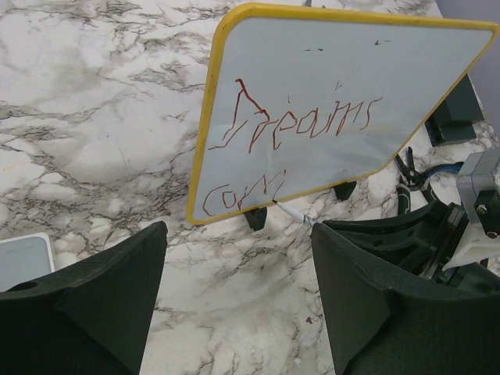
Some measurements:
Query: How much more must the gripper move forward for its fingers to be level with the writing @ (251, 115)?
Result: 9.4 centimetres
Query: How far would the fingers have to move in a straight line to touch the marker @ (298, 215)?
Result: 23.9 centimetres
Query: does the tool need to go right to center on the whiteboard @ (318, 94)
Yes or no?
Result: yes
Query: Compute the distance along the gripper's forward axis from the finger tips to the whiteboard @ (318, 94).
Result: 12.0 centimetres
